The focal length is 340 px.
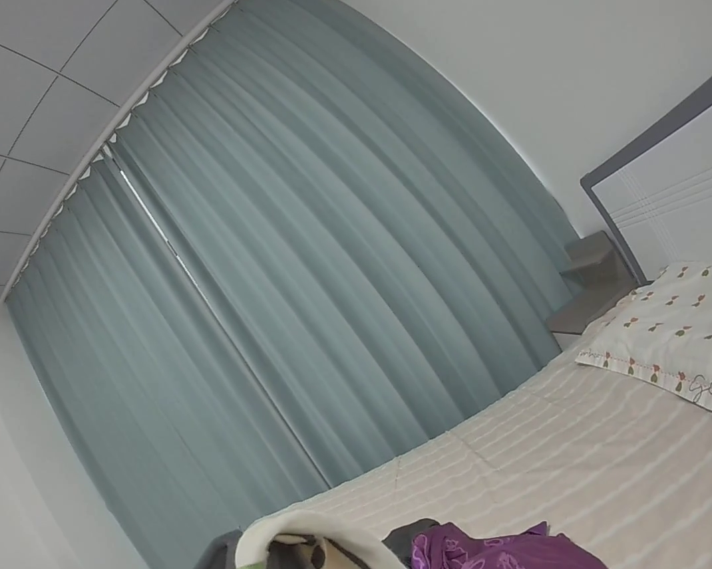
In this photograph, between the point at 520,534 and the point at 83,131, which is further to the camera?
the point at 83,131

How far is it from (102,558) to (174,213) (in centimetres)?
239.4

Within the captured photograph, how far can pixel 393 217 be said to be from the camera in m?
1.635

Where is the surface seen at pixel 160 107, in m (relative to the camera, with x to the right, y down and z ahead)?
(-1.116, -1.171, 1.845)

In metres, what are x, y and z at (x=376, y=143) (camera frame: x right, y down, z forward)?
(0.117, -0.664, 1.666)

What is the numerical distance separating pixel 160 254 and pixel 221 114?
0.874 meters

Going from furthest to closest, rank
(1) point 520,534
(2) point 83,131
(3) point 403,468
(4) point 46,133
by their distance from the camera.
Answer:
(2) point 83,131
(4) point 46,133
(3) point 403,468
(1) point 520,534

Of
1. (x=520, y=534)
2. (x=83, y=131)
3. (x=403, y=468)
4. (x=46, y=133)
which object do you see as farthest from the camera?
(x=83, y=131)

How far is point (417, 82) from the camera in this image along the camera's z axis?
1664 millimetres

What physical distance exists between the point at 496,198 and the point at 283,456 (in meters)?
1.601

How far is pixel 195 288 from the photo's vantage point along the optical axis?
172.4 cm

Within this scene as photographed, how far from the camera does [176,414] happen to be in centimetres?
168.6

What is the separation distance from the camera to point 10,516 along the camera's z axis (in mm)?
1197

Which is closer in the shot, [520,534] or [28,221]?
[520,534]

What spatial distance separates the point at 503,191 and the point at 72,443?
315.9 centimetres

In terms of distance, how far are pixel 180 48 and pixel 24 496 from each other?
326.1 cm

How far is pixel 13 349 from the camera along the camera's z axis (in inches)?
70.70

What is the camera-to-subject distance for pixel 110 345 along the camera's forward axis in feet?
5.867

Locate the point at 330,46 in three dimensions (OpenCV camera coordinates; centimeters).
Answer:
(-5.8, -126.5, 172.3)

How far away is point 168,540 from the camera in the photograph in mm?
1636

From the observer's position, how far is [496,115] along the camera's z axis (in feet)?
5.021

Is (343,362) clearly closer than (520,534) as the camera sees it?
No

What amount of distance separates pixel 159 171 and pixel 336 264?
3.960 ft
